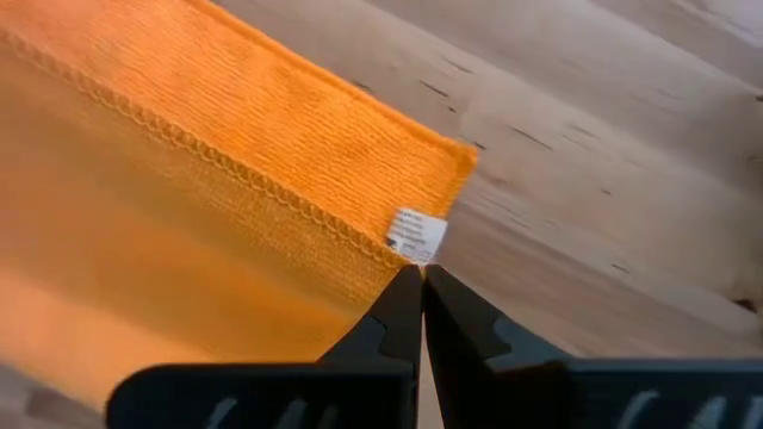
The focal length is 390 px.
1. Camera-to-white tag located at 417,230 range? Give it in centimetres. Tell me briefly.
16 centimeters or so.
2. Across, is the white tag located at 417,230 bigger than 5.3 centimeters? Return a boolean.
false
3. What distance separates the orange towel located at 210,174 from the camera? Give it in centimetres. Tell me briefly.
It's 16 centimeters away.
